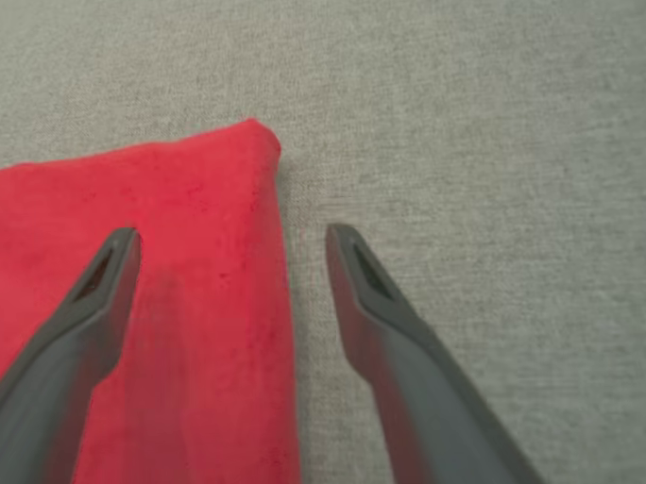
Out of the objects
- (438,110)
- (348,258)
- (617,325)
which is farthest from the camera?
(438,110)

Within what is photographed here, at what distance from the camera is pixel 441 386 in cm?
7.7

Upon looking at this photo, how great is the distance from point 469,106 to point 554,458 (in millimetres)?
102

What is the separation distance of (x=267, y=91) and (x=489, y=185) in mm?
84

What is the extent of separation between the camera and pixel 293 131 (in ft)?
0.541

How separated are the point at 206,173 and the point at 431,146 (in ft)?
0.236

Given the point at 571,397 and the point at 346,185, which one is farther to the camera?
the point at 346,185

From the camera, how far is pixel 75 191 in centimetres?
15.4

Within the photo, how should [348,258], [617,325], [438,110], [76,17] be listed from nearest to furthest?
[348,258] → [617,325] → [438,110] → [76,17]

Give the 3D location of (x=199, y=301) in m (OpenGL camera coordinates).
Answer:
(-0.035, -0.018, -0.132)

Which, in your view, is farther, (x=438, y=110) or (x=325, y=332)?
(x=438, y=110)

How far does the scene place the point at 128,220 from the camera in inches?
5.61

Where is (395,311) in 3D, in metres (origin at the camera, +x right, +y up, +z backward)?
(0.012, -0.012, -0.089)

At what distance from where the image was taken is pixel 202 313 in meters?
0.130

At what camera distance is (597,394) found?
0.396 ft

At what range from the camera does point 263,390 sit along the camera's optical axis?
0.120 meters

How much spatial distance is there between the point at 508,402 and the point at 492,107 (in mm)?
90

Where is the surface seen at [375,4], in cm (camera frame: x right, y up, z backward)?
(2.2, 9.9, -19.5)

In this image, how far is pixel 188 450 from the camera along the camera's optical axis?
113mm

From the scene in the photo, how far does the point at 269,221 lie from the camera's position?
0.141 meters

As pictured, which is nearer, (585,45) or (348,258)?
(348,258)

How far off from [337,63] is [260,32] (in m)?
0.043

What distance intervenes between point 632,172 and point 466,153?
4.2cm
